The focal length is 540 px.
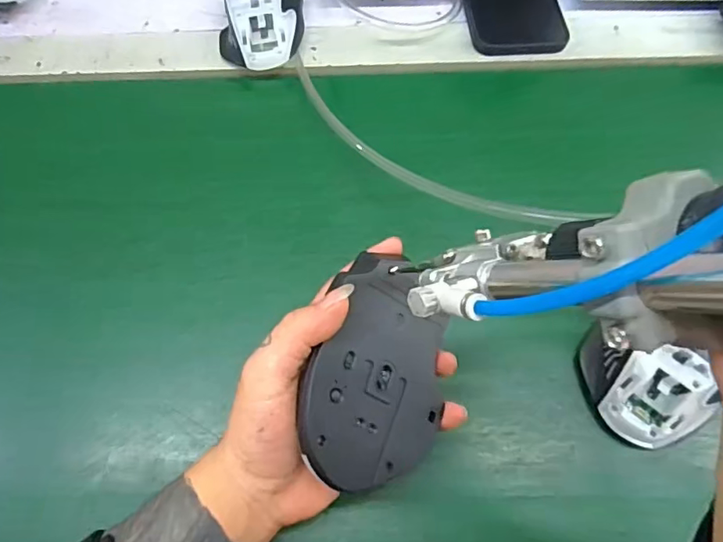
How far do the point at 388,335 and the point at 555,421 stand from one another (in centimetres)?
15.1

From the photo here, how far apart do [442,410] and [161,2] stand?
442 mm

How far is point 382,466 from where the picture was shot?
0.27 metres

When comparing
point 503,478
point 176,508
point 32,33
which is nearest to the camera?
point 176,508

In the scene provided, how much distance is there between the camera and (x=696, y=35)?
502 mm

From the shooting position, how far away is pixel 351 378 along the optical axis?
0.27 metres

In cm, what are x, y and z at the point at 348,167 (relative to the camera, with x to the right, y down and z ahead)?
(-1.3, -8.5, 43.1)

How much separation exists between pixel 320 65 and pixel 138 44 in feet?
0.56

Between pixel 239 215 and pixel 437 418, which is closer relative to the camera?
pixel 437 418

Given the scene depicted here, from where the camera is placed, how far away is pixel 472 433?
0.37m

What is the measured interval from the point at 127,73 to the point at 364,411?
0.36 m

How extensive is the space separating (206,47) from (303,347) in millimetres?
330

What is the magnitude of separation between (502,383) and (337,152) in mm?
210

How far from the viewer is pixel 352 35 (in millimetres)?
470

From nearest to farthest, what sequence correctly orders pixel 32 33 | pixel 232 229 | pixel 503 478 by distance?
pixel 503 478, pixel 232 229, pixel 32 33

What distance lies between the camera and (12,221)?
0.38m

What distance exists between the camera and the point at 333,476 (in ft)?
0.85

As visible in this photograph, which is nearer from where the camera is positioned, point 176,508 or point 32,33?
point 176,508

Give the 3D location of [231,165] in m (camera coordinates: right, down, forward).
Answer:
(-0.109, -0.088, 0.425)

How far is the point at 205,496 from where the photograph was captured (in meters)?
0.27

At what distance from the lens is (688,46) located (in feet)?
1.65

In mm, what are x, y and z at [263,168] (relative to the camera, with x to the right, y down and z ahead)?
(-82, -85, 426)
